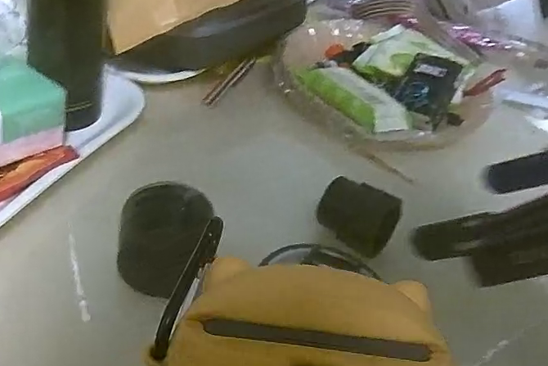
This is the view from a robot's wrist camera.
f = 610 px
Would the black hexagonal cap at [359, 216] turn out too wide for fingers spreading to 0.024 metres? (Y/N)
Y
Imagine someone sliding the black round cylinder at [164, 231] over to the black hexagonal cap at [359, 216]. Right or left, in the image?
right
